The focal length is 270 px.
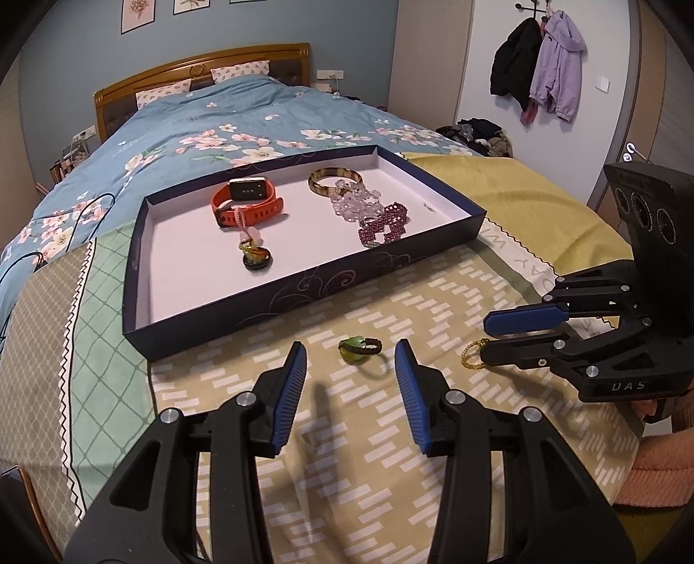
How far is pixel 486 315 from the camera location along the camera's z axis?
0.581 ft

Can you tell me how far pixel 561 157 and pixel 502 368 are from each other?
167.6 centimetres

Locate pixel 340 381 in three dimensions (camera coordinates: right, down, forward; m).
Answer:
(-0.005, 0.055, 0.138)

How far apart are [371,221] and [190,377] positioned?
19.8 cm

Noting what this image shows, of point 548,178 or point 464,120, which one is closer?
point 548,178

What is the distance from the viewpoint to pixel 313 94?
52.47 inches

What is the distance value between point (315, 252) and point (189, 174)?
15.47 inches

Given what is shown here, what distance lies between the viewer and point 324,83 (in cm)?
189.5

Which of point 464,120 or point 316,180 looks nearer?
point 316,180

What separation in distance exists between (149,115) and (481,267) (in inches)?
77.37

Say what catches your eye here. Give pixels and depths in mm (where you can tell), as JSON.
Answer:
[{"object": "dark blue tray", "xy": [302, 289], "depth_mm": 160}, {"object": "tortoiseshell bangle", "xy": [334, 181]}, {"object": "pendant", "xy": [256, 255], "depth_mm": 186}, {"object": "purple bead bracelet", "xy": [383, 225]}, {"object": "clear bead bracelet", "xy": [355, 203]}, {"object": "dark-banded green ring", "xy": [359, 345]}]

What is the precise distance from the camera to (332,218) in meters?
0.24

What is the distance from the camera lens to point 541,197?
350 millimetres

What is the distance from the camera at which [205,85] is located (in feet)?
4.42

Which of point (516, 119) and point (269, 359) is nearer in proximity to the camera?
point (269, 359)

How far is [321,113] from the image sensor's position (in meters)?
1.00

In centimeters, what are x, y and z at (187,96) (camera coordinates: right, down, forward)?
(-109.1, -122.9, 121.9)

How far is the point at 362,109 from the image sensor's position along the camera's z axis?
42.42 inches
